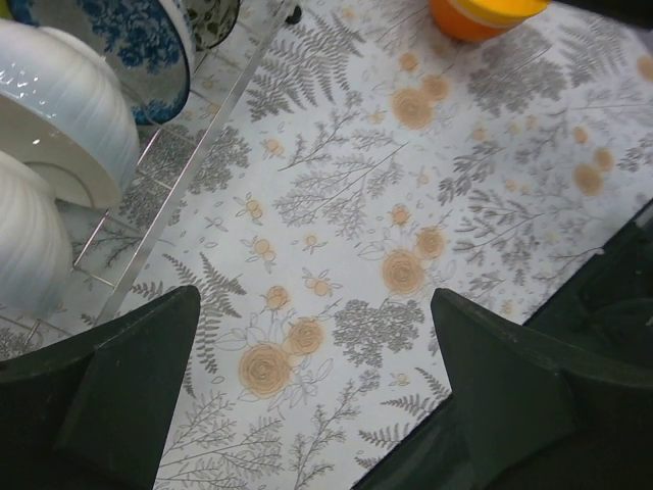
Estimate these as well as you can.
[request] Along the line the hand is pointing, how far ahead of the fingertips does the blue-patterned bowl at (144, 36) lie? Use a full sentence.
[reply] In the pointing direction, the distance still to close between the jaws and the blue-patterned bowl is 21.3cm.
[request] Which direction and how far sideways to align the fingertips with the blue-patterned bowl? Use a full sentence.
[reply] Seen from the wrist camera, the blue-patterned bowl is offset from the fingertips by 12.4cm to the left.
[request] Tell me which way, left or right, the TCP should go for the rack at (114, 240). Use a full sentence.
[reply] The lateral correction needed for the rack is to the left.
[request] How much further along its pointing direction must the tool tip go to reach the level of the rack? Use a full sentence.
[reply] Along where the gripper points, the separation between its tips and the rack is 11.9cm.
